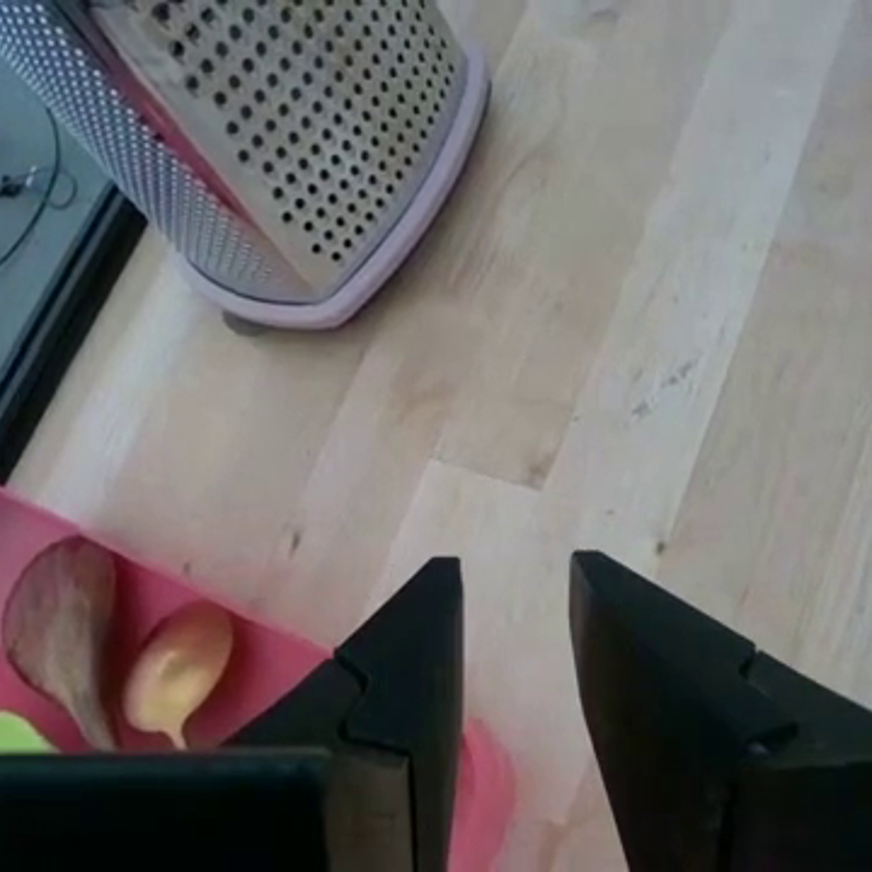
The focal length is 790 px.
> Estimate how much forward motion is left before the fingertips draw level with the box grater seen at (x=260, y=146).
A: 5.5cm B: 34.4cm C: 10.2cm D: 18.7cm
D
> Would the gripper have to move left or right to meet the box grater seen at (x=260, y=146)?
A: right B: left
B
